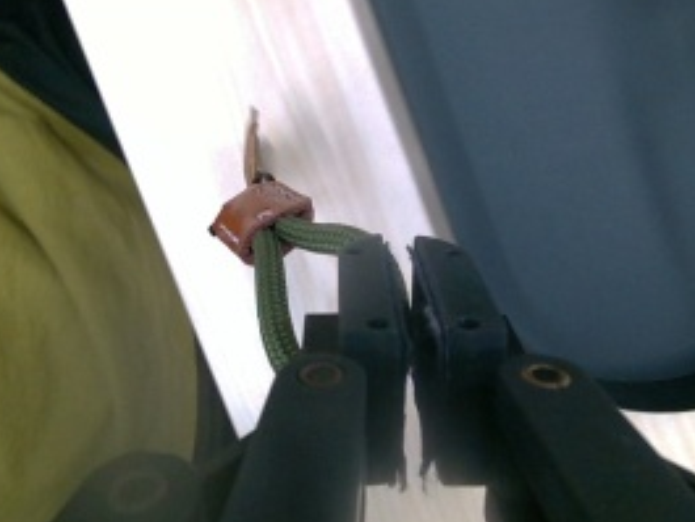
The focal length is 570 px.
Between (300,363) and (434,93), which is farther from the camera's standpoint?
(434,93)

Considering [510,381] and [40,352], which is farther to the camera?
[40,352]

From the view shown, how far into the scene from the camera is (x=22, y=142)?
320 mm

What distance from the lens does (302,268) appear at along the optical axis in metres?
0.270

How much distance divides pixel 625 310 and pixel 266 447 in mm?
235

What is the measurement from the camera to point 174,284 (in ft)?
1.126

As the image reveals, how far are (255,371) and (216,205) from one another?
83 mm

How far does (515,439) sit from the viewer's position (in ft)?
0.220

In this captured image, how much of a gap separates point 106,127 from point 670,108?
30.1 cm

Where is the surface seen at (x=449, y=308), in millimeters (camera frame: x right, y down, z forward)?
(15, 7, 84)

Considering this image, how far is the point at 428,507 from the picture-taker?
0.942 ft

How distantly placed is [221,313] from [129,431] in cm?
11.9

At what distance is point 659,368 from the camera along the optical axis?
25.6 centimetres

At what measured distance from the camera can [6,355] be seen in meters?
0.313

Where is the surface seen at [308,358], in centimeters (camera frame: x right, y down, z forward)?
(-0.5, 1.3, 7.5)

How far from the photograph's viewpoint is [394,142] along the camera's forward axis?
253 millimetres

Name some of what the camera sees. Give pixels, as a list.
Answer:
- brown leather band [253,213]

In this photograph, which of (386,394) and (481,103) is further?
(481,103)
